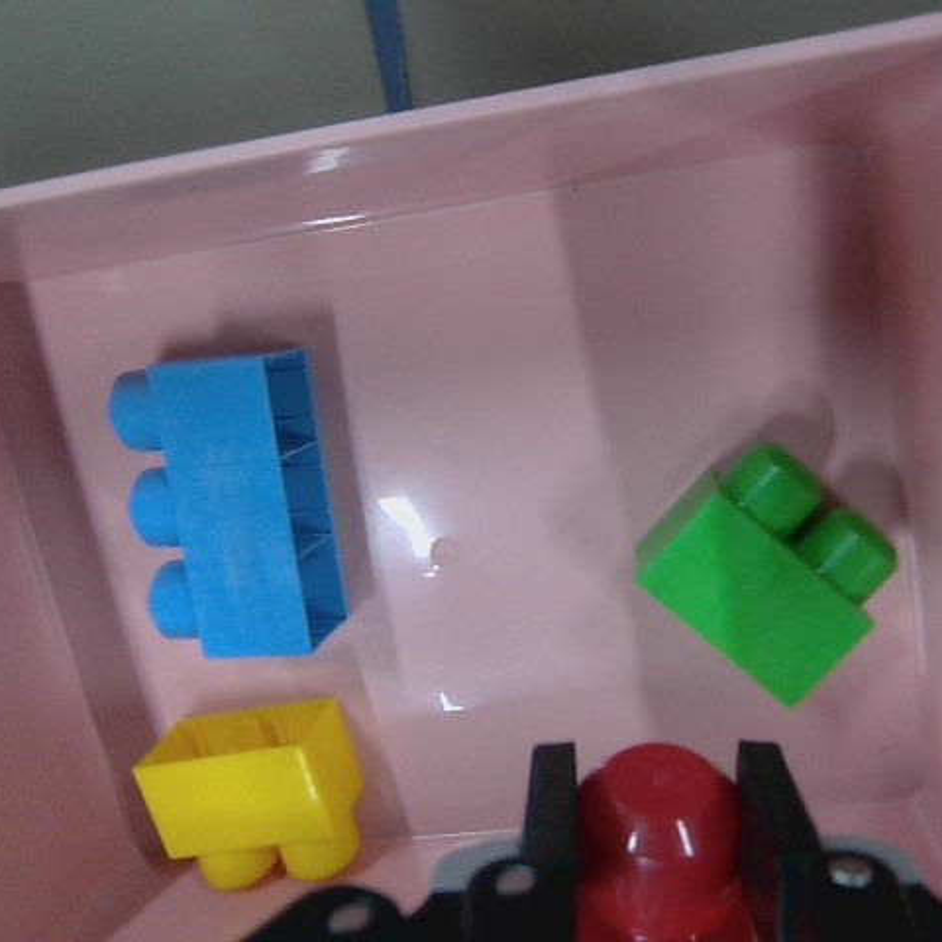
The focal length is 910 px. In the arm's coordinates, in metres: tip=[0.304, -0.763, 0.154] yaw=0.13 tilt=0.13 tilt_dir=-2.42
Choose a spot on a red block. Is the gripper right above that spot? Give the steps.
Red block: pixel (662, 846)
Going straight down, the gripper lands at: (658, 805)
Gap right in the image ≈ 0.002 m
Gap up in the image ≈ 0.008 m, after correcting for the viewing angle (in raw pixels, the point is below the landing spot)
Image right, in the arm's axes = (cos(yaw), sin(yaw)) = (cos(0.13), sin(0.13)) = (0.992, 0.130)
Image up, in the arm's axes = (-sin(yaw), cos(yaw)) = (-0.130, 0.992)
Move = gap right * image right + gap up * image up = 0.002 * (0.992, 0.130) + 0.008 * (-0.130, 0.992) = (0.001, 0.008) m
New position = tip + move = (0.304, -0.763) + (0.001, 0.008) = (0.305, -0.755) m
Length of the move = sqrt(0.001^2 + 0.008^2) = 0.008 m
Lined up (within 0.02 m)? 0.008 < 0.02, so yes
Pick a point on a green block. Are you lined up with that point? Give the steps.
Green block: pixel (762, 577)
Going straight down, the gripper lands at: (658, 805)
Gap right in the image ≈ 0.026 m
Gap up in the image ≈ 0.010 m
Image right, in the arm's axes = (cos(yaw), sin(yaw)) = (cos(0.13), sin(0.13)) = (0.992, 0.130)
Image up, in the arm's axes = (-sin(yaw), cos(yaw)) = (-0.130, 0.992)
Move = gap right * image right + gap up * image up = 0.026 * (0.992, 0.130) + 0.010 * (-0.130, 0.992) = (0.024, 0.013) m
New position = tip + move = (0.304, -0.763) + (0.024, 0.013) = (0.328, -0.750) m
Length of the move = sqrt(0.024^2 + 0.013^2) = 0.027 m
Lined up (within 0.02 m)? 0.027 >= 0.02, so no
